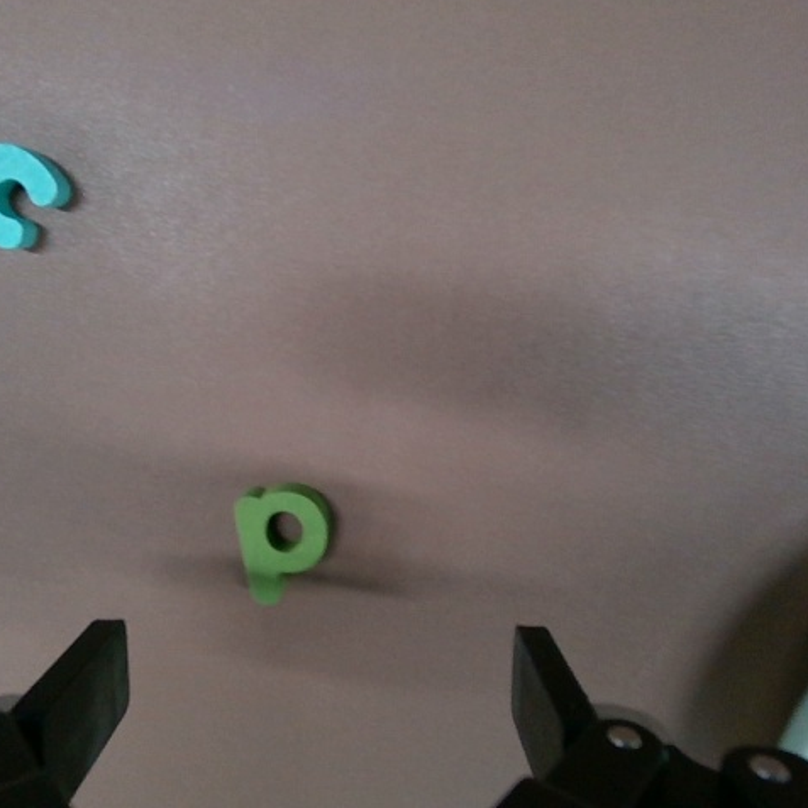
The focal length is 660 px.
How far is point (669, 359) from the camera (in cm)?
17.6
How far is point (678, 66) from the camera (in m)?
0.160
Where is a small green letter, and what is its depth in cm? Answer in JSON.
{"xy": [273, 554], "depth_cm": 18.2}
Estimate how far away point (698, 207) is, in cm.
16.7
